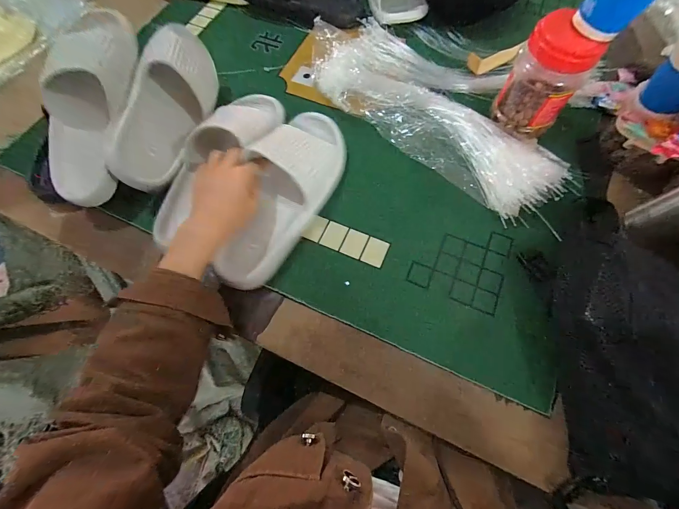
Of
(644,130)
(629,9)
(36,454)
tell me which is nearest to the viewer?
(36,454)

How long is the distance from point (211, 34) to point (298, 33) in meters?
0.197

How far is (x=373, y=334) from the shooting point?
0.369 m

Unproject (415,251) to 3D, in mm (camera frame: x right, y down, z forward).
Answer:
(103, -4, 405)

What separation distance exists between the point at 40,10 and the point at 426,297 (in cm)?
98.7

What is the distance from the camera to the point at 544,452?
318 mm

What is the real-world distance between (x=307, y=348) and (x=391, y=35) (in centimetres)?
59.7

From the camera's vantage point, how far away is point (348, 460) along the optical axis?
0.261 meters

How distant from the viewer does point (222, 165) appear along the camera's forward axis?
389 millimetres

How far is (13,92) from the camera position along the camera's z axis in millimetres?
596

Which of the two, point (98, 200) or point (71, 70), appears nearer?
point (71, 70)

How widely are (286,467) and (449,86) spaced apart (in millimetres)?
585

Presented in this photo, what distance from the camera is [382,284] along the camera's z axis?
39.4 centimetres

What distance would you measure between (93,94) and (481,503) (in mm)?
658

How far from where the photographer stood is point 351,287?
396mm

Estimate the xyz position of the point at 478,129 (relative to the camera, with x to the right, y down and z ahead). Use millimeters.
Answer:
(217, -194, 464)

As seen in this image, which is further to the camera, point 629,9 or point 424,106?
point 424,106

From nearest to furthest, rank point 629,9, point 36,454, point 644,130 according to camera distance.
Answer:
point 36,454 < point 629,9 < point 644,130

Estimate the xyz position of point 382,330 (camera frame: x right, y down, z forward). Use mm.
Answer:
(55, 96, 377)

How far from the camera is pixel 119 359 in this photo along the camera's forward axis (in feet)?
0.886

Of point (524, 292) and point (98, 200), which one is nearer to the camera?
point (524, 292)

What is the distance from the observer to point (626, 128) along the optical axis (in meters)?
0.405

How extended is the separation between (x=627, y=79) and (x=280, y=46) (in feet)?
2.093
